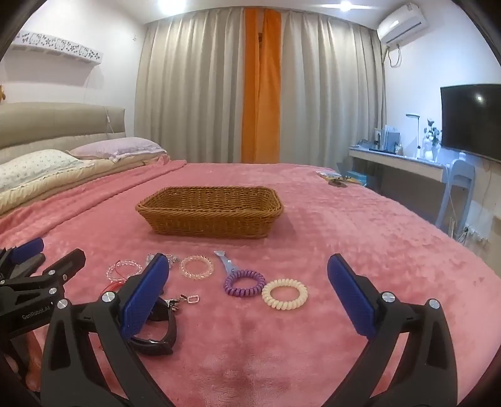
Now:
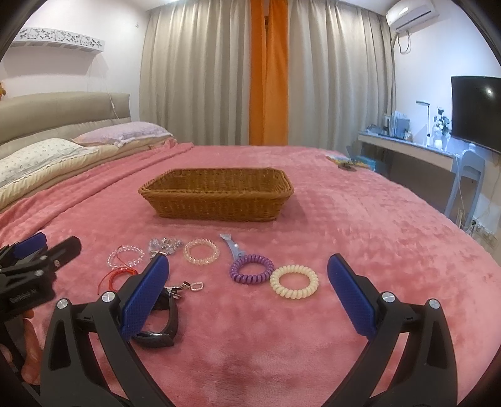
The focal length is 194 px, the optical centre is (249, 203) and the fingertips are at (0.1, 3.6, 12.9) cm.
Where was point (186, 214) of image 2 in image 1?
[181, 232]
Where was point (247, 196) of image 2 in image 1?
[239, 214]
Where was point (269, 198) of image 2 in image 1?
[260, 216]
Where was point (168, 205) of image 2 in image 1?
[164, 222]
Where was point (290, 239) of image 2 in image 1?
[280, 255]
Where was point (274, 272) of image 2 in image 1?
[265, 286]
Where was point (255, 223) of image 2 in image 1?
[247, 240]
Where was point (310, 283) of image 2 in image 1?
[299, 295]
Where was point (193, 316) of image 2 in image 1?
[190, 327]
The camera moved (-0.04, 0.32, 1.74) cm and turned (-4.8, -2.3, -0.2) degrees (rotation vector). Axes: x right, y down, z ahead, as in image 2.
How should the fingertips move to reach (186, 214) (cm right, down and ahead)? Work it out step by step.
Match in image 1: (181, 232)
Lens distortion: small
Corrected for the turn = (181, 232) rotated by (4.8, 2.3, 0.2) degrees = (190, 215)
Shift in x = 190 - 186 = 4 px, too small to triangulate
Estimated depth ≈ 34.9 cm
Right of the camera ≈ -11.9 cm
Down from the camera ≈ 2.1 cm
Offset = (right, down, depth) - fingertips = (-11.9, 2.1, 34.9) - (0.1, 3.6, 12.9) = (-12.0, -1.5, 22.0) cm
Between the fingers? no
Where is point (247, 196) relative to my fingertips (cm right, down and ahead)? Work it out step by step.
Match in image 1: (239, 214)
Lens distortion: small
Corrected for the turn = (239, 214) rotated by (4.8, 2.3, 0.2) degrees = (247, 198)
Shift in y = 198 - 196 = 2 px, too small to triangulate
Estimated depth ≈ 30.3 cm
Right of the camera = (x - centre x) × depth / focal length = (247 - 249) × 30.3 / 194 = -0.3 cm
Down from the camera = (y - centre y) × depth / focal length = (196 - 203) × 30.3 / 194 = -1.1 cm
Offset = (right, down, depth) - fingertips = (-0.3, -1.1, 30.3) - (0.1, 3.6, 12.9) = (-0.4, -4.7, 17.4) cm
Between the fingers? no
